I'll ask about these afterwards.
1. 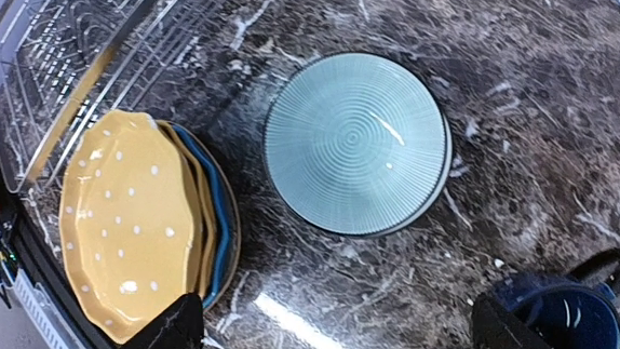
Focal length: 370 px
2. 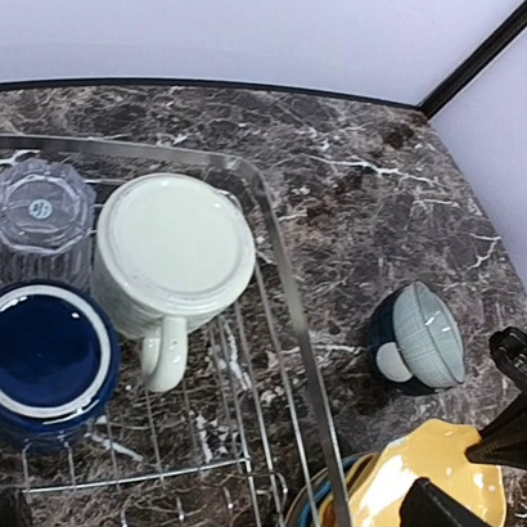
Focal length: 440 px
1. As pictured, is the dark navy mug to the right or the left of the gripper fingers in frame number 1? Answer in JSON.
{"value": "right"}
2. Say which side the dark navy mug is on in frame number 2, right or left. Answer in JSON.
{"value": "left"}
